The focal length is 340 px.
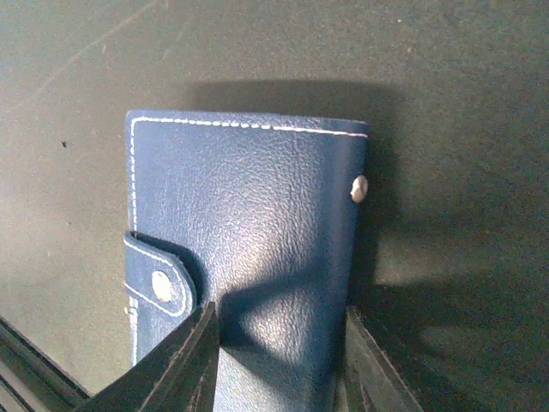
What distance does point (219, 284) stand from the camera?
0.093 meters

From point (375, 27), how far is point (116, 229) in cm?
13.4

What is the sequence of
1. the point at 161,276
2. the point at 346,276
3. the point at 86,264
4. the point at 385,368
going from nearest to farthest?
1. the point at 385,368
2. the point at 346,276
3. the point at 161,276
4. the point at 86,264

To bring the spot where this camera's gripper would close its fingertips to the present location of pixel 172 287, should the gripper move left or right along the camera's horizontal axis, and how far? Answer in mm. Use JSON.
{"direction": "left", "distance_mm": 32}

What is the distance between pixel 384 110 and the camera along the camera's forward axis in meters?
0.086

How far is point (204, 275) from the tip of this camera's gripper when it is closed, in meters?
0.026

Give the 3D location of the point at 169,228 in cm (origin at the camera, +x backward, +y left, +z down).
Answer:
(-10.1, 3.1, 0.7)

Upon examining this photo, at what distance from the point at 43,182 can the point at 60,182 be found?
0.065 ft

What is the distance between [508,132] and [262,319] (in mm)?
72

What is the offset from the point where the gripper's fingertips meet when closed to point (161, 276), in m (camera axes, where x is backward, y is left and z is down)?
(-0.006, 0.036, -0.012)

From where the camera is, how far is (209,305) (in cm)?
8.9

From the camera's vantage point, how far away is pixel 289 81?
9.9cm

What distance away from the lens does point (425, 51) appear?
0.260 ft

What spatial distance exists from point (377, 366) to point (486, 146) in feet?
0.176

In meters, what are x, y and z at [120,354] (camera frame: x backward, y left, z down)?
(-0.169, 0.077, 0.075)

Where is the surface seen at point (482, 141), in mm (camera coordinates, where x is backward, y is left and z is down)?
(-76, -48, -15)

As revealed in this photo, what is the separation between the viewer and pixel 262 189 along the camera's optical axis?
0.267 feet

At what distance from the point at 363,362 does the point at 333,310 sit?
13 mm

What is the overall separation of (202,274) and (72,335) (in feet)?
0.488

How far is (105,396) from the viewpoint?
0.052 meters

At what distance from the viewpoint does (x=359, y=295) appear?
0.316 feet

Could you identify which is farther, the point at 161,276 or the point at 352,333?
the point at 161,276

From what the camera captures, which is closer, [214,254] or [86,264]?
[214,254]

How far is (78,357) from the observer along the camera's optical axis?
194 millimetres

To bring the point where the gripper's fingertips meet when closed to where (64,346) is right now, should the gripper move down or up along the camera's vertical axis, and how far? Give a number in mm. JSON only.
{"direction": "down", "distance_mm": 51}

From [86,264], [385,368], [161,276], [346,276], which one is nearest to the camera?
[385,368]

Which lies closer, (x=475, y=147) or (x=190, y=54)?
(x=475, y=147)
